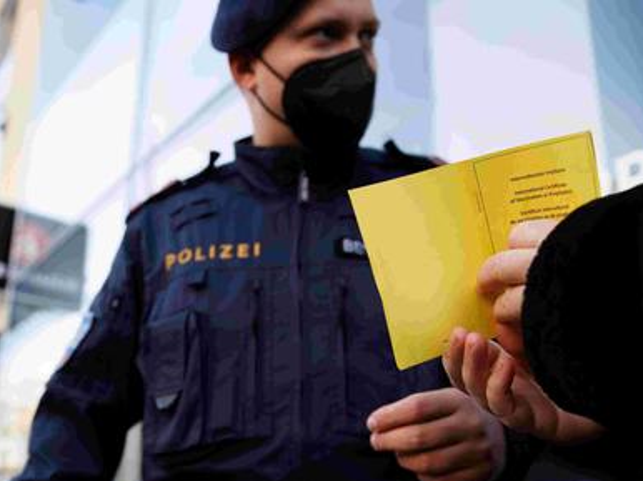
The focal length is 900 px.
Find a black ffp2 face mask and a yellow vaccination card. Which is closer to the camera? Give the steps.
Black ffp2 face mask: pixel (328, 102), depth ≈ 103.0 cm
Yellow vaccination card: pixel (462, 232), depth ≈ 62.0 cm
Comparison: 62.0 < 103.0
Answer: yellow vaccination card
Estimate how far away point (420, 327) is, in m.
0.627
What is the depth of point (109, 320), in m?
1.100
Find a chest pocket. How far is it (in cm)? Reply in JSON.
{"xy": [207, 361], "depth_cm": 100.6}
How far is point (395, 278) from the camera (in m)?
0.628
